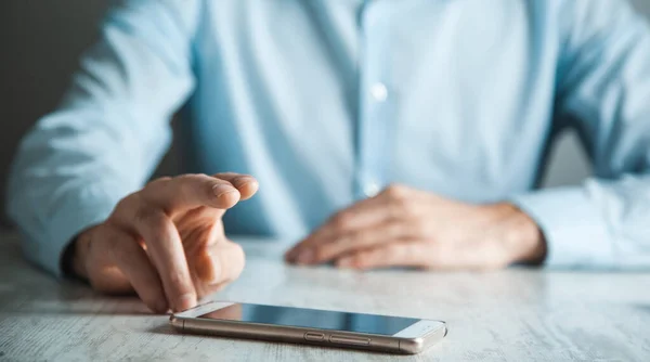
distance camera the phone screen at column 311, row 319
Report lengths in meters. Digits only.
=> 0.649
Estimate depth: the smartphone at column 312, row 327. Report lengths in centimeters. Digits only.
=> 62.4
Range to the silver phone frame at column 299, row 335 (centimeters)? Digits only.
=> 62.2
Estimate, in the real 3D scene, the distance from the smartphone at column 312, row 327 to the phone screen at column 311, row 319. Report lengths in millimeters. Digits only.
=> 26
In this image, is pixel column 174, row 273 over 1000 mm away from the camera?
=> No
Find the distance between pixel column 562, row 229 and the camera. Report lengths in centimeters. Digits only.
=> 95.9
